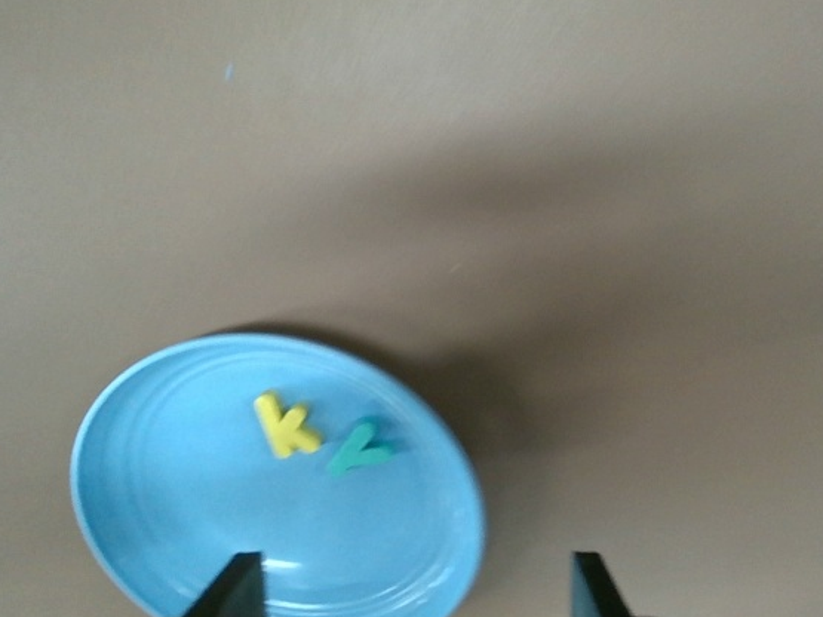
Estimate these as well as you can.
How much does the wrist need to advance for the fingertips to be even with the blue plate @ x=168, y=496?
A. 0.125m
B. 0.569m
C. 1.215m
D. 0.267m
A. 0.125m
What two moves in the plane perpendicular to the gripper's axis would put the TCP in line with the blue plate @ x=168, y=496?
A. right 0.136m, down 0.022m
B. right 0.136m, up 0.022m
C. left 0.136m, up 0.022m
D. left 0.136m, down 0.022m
D. left 0.136m, down 0.022m
